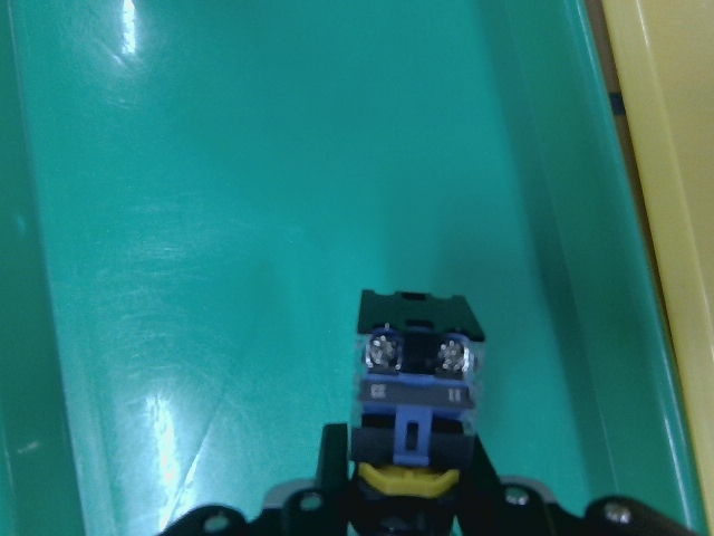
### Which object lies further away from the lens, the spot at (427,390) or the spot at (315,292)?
The spot at (315,292)

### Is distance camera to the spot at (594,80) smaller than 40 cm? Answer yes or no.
Yes

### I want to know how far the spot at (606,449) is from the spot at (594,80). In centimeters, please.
14.0 cm

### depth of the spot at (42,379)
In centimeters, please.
20.1 cm

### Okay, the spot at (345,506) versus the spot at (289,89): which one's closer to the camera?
The spot at (345,506)

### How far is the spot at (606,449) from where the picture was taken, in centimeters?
20.1 cm

